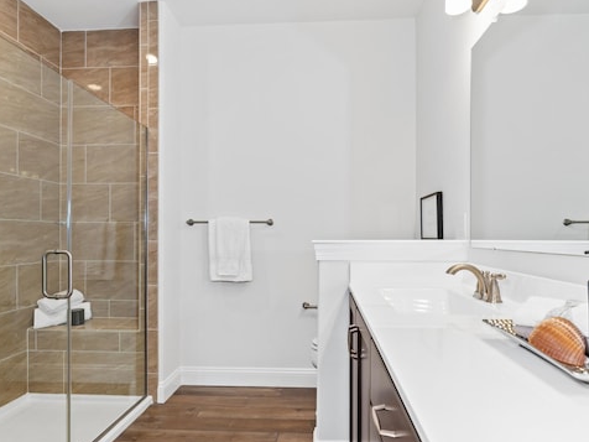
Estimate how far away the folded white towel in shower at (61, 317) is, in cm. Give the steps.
Opposite edges: (32, 319), (91, 312)
Real size ≈ 27.1 cm
Size in pixels = √((91 - 32)² + (319 - 312)²) = 59 px
Focal length ≈ 440 px
Distance from the camera = focal length × real size / size in pixels = 440 × 27.1 / 59 = 202.1 cm
